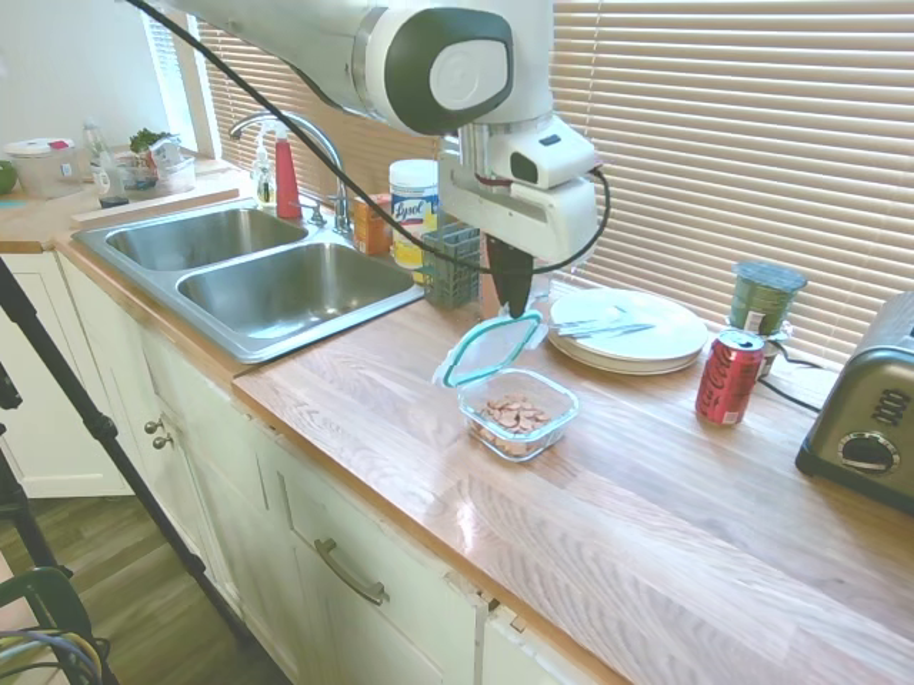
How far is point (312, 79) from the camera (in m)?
0.468
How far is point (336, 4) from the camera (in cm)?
43.9
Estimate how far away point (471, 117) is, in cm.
42.7
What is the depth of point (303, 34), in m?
0.441
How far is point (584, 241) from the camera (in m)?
0.497
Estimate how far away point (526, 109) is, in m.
0.464
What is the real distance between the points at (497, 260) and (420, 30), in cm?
26.6
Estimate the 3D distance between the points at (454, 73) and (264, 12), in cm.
15.2
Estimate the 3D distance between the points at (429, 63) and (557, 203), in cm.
15.4
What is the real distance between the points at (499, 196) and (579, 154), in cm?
9.9
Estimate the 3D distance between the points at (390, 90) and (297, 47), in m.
0.112
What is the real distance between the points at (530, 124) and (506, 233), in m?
0.113
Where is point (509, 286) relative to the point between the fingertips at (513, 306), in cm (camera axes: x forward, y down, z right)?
-3.0, -2.0, -0.8
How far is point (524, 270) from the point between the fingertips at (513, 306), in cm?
5.8
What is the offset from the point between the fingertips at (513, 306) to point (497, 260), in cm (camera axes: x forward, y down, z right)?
-3.5, -4.7, -2.0
